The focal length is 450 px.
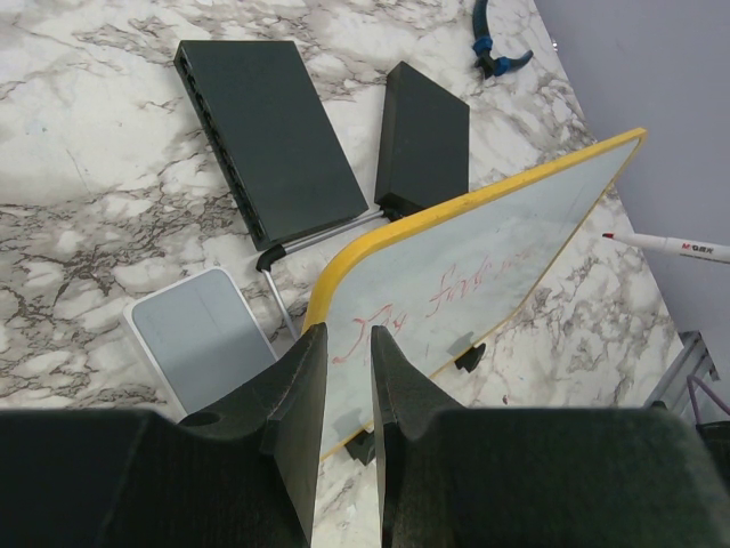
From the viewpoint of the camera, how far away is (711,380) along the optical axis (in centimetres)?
75.6

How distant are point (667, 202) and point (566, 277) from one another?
295 millimetres

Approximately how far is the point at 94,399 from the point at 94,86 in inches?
8.07

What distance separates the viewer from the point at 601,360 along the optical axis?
0.576 m

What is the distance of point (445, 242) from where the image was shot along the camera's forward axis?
0.190 meters

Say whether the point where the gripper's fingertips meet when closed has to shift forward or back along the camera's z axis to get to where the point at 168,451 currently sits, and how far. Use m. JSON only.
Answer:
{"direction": "back", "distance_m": 0.108}

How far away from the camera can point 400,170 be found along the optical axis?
1.349 feet

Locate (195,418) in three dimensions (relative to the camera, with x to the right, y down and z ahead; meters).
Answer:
(-0.029, 0.023, 0.074)

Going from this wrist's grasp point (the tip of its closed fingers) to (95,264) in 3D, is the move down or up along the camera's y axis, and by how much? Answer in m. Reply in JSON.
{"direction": "up", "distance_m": 0.028}

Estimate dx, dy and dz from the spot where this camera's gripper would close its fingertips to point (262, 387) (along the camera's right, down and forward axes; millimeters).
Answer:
(-15, 3, -58)

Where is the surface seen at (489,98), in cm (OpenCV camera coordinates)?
(15.7, -23.4, 57.7)

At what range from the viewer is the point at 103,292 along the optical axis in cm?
27.0

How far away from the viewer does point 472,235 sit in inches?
8.22

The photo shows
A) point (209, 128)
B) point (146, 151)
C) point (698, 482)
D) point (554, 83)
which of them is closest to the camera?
point (698, 482)

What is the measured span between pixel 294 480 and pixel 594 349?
571mm

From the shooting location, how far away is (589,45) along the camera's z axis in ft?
2.374

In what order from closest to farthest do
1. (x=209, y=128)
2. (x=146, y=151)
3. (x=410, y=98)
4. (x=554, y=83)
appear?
(x=146, y=151) < (x=209, y=128) < (x=410, y=98) < (x=554, y=83)

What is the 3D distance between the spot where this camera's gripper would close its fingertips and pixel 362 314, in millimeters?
31

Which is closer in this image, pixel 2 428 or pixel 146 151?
pixel 2 428

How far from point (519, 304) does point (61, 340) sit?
36.9 centimetres

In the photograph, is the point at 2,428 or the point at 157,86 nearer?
the point at 2,428

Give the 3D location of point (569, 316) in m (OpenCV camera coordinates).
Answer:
(0.251, 0.047, 0.557)

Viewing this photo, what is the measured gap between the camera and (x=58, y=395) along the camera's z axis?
0.246 meters

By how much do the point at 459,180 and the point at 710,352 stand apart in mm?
609

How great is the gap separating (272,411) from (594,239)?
2.192 feet

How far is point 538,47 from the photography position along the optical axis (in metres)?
0.700

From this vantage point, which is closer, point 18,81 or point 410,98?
point 18,81
